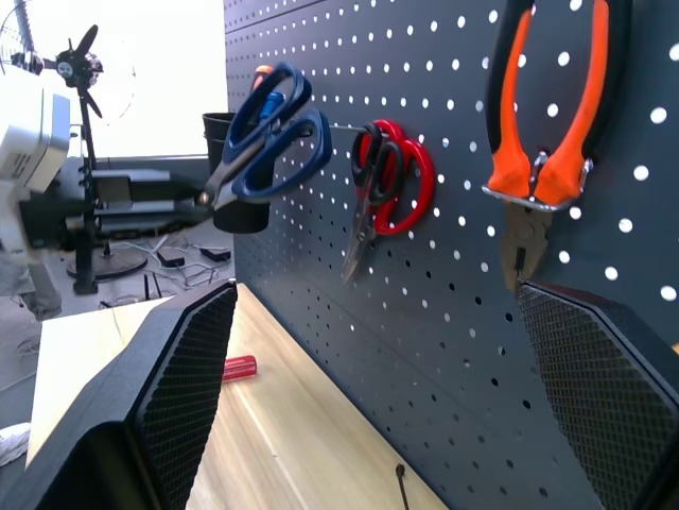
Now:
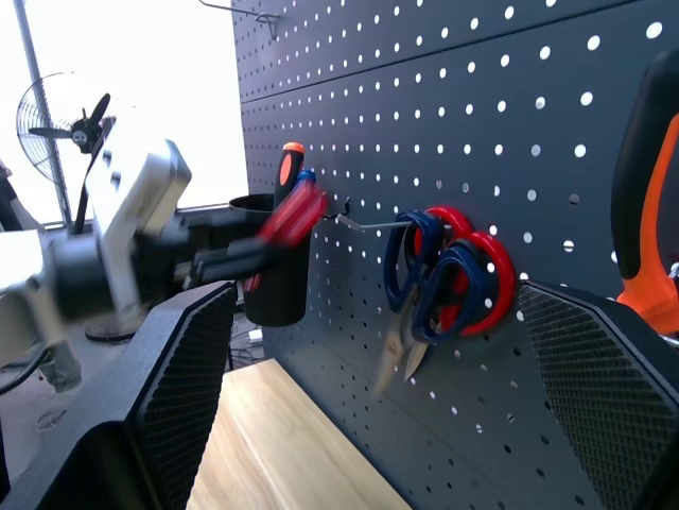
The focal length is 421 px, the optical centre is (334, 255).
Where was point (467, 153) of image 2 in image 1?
[406, 71]
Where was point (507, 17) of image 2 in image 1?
out of view
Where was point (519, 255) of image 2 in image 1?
[438, 159]
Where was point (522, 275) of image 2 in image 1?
[440, 177]
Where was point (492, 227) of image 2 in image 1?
[421, 136]
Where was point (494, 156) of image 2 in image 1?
[426, 72]
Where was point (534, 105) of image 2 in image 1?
[456, 24]
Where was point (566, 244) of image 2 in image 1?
[471, 146]
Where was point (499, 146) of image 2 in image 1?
[429, 62]
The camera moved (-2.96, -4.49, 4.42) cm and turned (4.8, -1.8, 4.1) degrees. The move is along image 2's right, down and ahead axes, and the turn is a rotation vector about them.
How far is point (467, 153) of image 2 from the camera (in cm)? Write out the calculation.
Match in image 1: (406, 71)
Lens distortion: small
Without the rotation = (406, 71) rotated by (-4.8, 1.8, -4.1) degrees = (405, 106)
Shift in x = 405 − 467 = -62 px
Pixels from centre = 405 − 334 = 71 px
Depth = (focal length × move right − pixels from centre × move ahead) / shift = (421 × (-2.96) − 71 × 4.42) / (-62) = (-1246.16 − 313.82) / (-62) = -1559.98 / (-62) = 25.2 cm
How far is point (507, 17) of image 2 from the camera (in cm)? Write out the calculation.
Match in image 1: out of view, so can't triangulate
Estimated depth ≈ 21.3 cm
